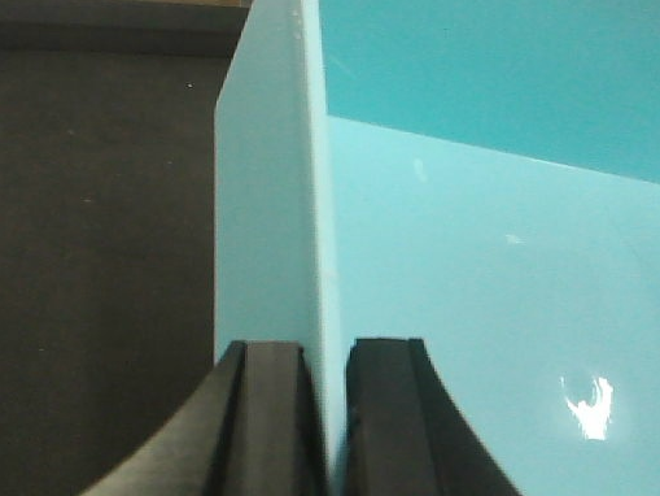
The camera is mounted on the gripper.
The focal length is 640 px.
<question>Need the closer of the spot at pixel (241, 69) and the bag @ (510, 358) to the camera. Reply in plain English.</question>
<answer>I can't tell, because I don't see any bag.</answer>
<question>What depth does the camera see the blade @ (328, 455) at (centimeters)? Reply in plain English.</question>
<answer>I can't see the blade here.</answer>
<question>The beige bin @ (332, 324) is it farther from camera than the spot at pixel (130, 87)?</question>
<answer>I can't spot any beige bin.</answer>
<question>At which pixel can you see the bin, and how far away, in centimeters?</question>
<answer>(525, 278), 26.1 centimeters</answer>
